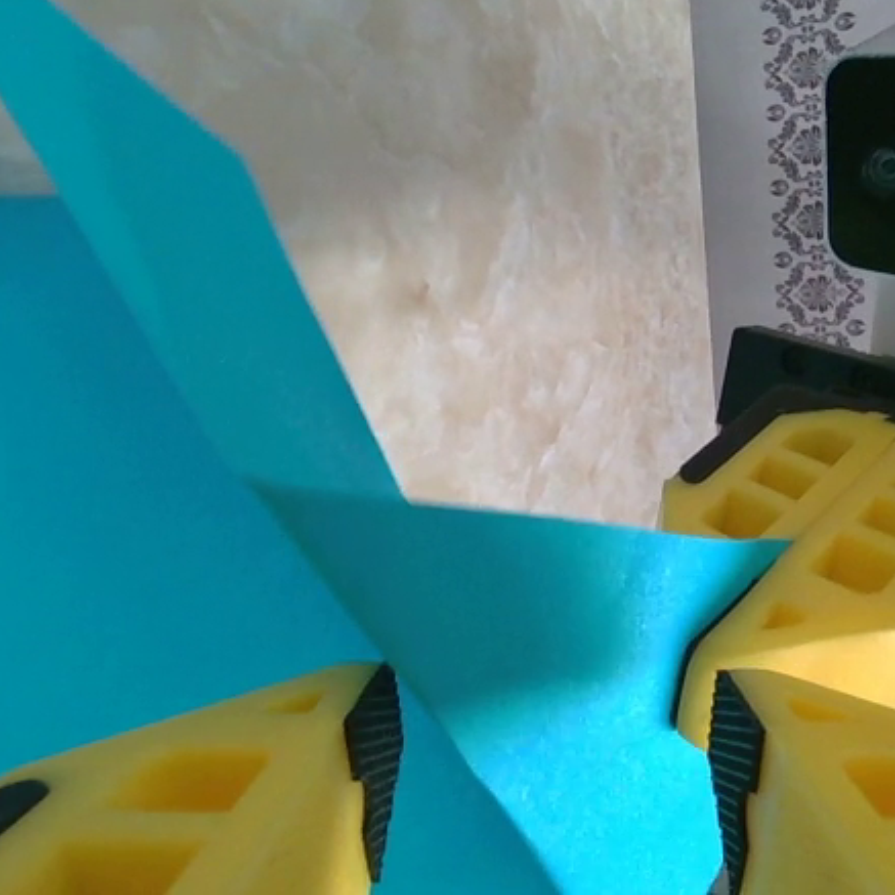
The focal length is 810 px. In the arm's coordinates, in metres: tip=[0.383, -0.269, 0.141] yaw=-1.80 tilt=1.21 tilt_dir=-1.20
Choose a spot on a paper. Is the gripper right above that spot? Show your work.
Paper: pixel (533, 637)
Where the gripper would land: (556, 704)
Error right in the picture ~ -0.006 m
Error up in the picture ~ 0.009 m
Picture right, in the arm's axes = (cos(yaw), sin(yaw)) = (cos(-1.80), sin(-1.80)) = (-0.227, -0.974)
Picture up, in the arm's axes = (-sin(yaw), cos(yaw)) = (0.974, -0.227)
Move = error right * picture right + error up * picture up = -0.006 * (-0.227, -0.974) + 0.009 * (0.974, -0.227) = (0.010, 0.004) m
Goal = tip + move = (0.383, -0.269) + (0.010, 0.004) = (0.393, -0.265) m
Length of the move = sqrt(0.010**2 + 0.004**2) = 0.011 m
Lined up (within 0.02 m)? 0.011 < 0.02, so yes
